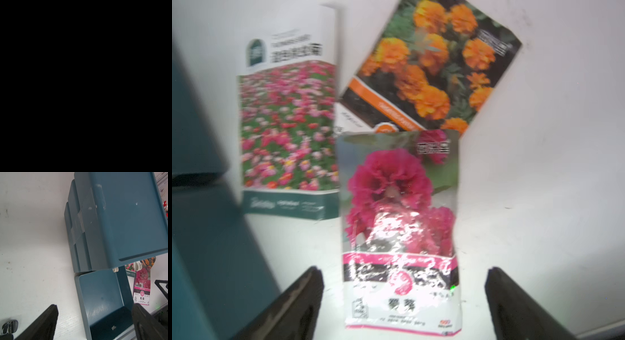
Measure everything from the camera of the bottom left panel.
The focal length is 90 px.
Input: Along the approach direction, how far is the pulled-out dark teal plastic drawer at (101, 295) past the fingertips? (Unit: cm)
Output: 19.4 cm along the approach axis.
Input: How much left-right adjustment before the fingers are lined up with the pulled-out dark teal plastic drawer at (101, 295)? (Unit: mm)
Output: From here, 21 mm to the right.
